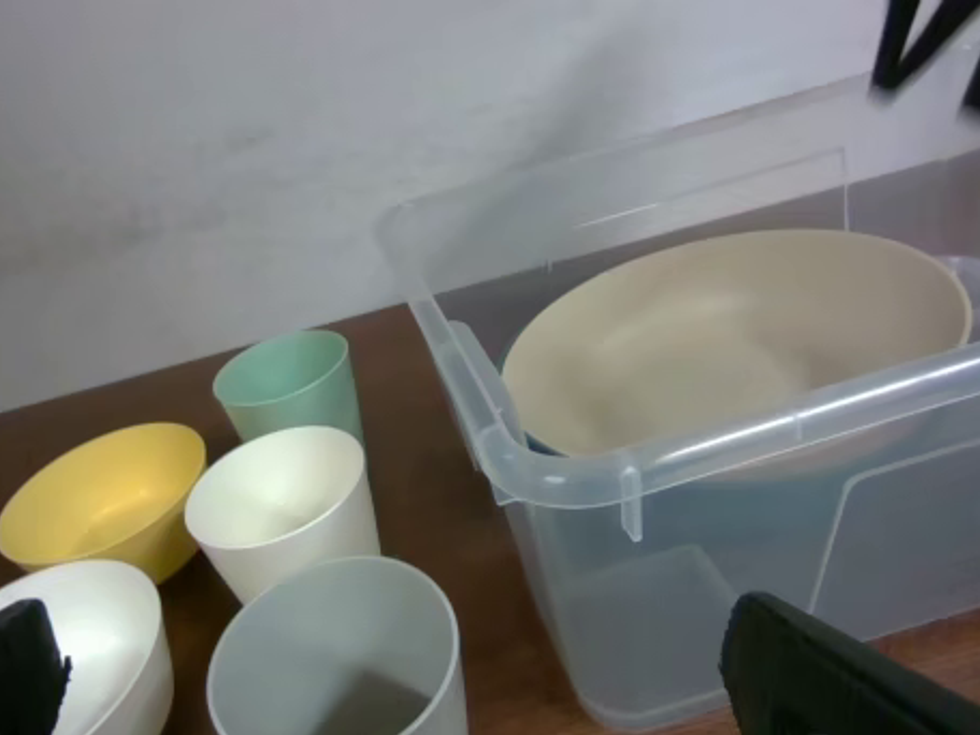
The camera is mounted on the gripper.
(1) If this photo were cropped to just its right half, would most of the white bowl at (99, 594) survive the crop?
Solution: no
(2) Stitching this image onto the left end of a panorama, would the white bowl at (99, 594) sit nearer the stitch line than the far edge?
Solution: no
(3) If x were measured rightward from the left edge, which of the yellow bowl at (93, 508) and the image centre would have the higher x, the centre or the object?
Solution: the centre
